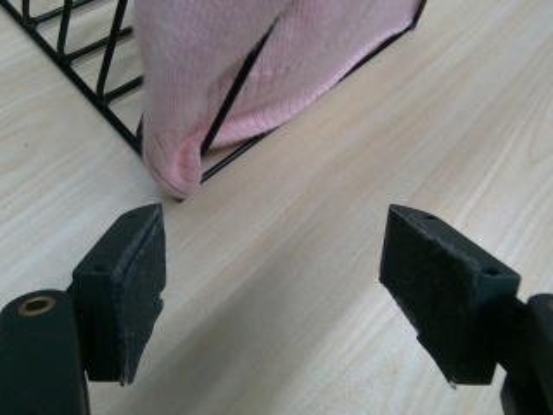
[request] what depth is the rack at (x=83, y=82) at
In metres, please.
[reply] 0.182 metres
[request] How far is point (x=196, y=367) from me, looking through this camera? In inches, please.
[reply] 5.5 inches
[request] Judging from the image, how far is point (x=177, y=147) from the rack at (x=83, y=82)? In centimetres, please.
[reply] 8.9 centimetres
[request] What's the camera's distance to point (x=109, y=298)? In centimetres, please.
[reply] 6.6 centimetres
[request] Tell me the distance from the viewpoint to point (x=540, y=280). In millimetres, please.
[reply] 189 millimetres
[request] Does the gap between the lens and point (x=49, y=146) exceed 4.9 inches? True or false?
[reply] true
